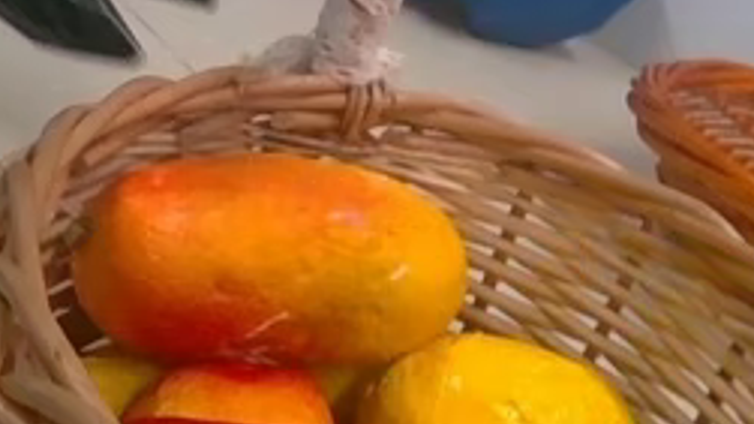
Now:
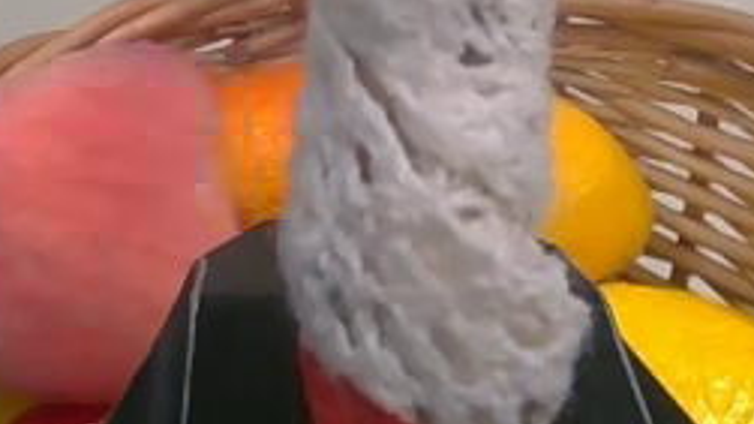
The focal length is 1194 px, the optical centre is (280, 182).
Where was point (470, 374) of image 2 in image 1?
moved
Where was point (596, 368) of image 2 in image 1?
on the gripper
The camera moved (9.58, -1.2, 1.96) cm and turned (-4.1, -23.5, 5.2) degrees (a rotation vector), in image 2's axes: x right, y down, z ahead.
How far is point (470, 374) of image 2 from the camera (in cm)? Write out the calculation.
Same point in image 1: it moved, so can't triangulate
Estimated depth ≈ 6.0 cm
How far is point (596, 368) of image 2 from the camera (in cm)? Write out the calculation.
Same point in image 1: it moves with the camera, so can't triangulate
Estimated depth ≈ 6.8 cm
